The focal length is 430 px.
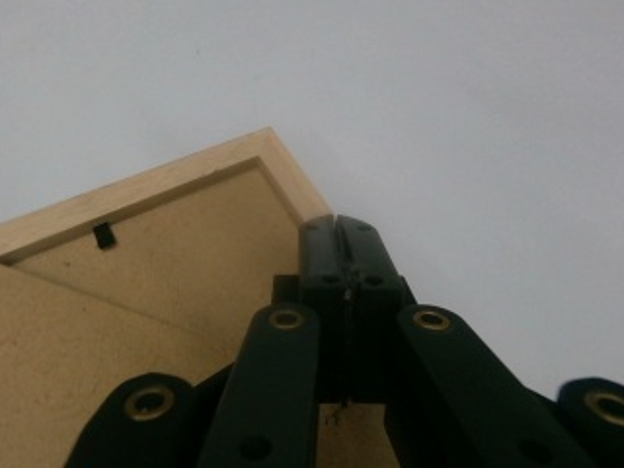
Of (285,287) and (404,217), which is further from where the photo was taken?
(404,217)

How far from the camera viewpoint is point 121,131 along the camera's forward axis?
0.510ft

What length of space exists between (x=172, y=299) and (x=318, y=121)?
97mm

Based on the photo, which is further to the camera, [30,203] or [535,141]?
[535,141]

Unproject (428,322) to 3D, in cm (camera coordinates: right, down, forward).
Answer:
(2.0, 1.5, 7.4)

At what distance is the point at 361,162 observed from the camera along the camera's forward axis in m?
0.170

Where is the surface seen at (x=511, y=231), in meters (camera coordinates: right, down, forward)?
(0.077, -0.001, 0.167)

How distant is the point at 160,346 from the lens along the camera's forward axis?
0.106 m

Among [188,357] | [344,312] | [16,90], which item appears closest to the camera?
[344,312]

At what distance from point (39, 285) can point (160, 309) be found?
31 mm

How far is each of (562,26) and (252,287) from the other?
0.240m

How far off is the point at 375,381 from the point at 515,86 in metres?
0.187

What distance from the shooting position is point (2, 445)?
0.087 m

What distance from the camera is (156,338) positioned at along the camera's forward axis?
107mm

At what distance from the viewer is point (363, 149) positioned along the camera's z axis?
0.569ft

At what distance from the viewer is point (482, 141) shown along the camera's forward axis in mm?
189

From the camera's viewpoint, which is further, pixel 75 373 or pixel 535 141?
pixel 535 141

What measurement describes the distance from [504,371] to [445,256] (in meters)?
0.098

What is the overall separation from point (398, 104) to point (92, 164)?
12.9cm

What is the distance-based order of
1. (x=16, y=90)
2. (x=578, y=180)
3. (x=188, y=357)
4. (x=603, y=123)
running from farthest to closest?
(x=603, y=123) → (x=578, y=180) → (x=16, y=90) → (x=188, y=357)

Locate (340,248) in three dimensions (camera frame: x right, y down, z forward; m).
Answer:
(0.006, 0.003, 0.096)

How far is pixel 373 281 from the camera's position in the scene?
0.083 m

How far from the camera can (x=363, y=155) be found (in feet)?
0.564
